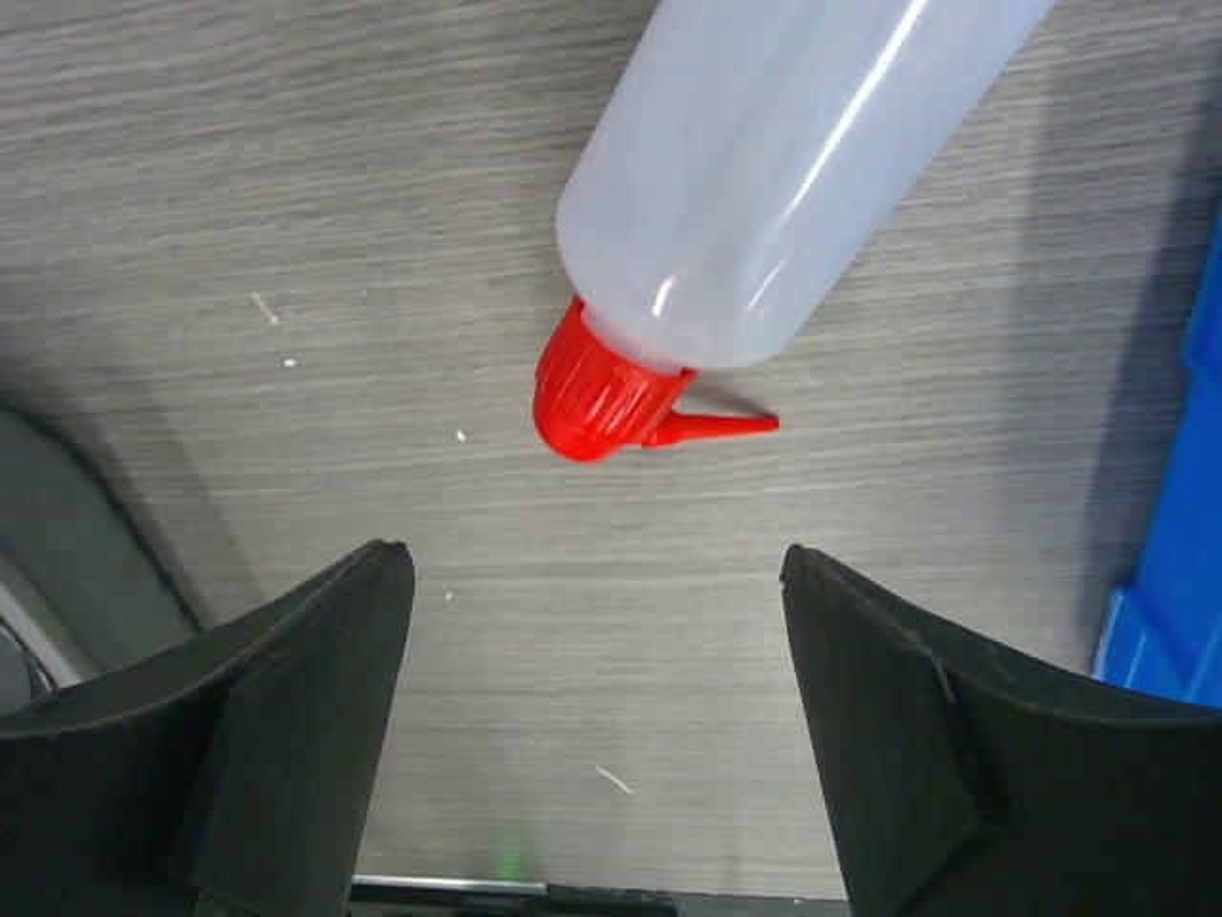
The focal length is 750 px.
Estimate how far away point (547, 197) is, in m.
0.190
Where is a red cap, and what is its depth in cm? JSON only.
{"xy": [600, 402], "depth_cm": 17.1}
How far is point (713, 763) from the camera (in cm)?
32.0
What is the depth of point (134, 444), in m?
0.254
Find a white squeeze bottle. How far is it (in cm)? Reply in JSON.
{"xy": [766, 128], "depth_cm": 12.5}
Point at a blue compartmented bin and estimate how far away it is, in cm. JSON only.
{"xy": [1159, 648], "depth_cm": 21.3}
